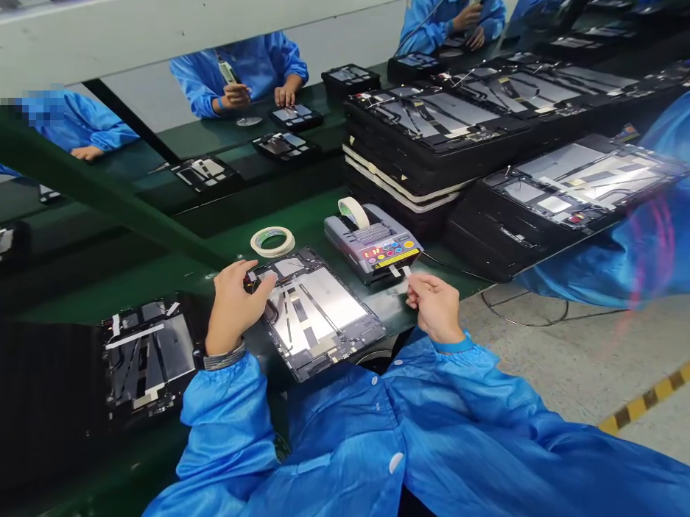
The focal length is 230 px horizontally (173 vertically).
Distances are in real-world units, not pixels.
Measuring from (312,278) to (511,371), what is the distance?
112.9 centimetres

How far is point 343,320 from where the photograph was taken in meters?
0.347

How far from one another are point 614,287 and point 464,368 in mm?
652

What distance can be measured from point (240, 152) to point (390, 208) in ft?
2.241

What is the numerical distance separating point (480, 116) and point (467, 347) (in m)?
0.432

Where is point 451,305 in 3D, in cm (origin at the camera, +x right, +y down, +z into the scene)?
(16.1, 9.4, 34.8)

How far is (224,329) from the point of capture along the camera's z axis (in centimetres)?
29.0

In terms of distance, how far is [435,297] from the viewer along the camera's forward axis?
1.150 ft

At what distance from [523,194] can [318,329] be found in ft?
1.263

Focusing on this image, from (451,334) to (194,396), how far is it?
351mm

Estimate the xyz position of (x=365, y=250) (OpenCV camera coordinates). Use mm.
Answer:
(34, -18, 378)

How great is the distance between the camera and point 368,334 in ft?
1.077

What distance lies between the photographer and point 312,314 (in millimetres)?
358

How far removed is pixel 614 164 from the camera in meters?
0.333

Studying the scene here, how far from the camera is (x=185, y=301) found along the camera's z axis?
444 mm

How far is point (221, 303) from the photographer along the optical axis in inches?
12.18

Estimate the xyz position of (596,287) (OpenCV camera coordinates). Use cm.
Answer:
(72.2, 10.8, 66.8)

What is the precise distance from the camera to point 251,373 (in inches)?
12.08
